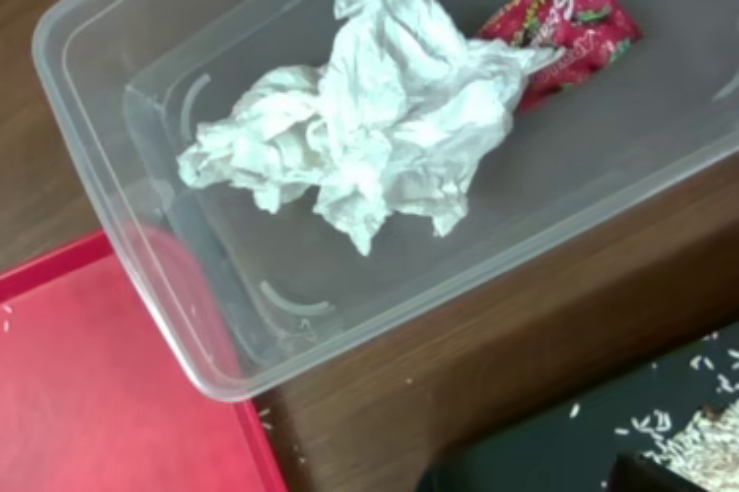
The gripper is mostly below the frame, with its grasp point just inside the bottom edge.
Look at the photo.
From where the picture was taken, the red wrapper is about 307mm away.
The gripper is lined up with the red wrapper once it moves 127mm right and 45mm up.
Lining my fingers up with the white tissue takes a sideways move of 37mm right.
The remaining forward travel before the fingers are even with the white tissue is 229mm.
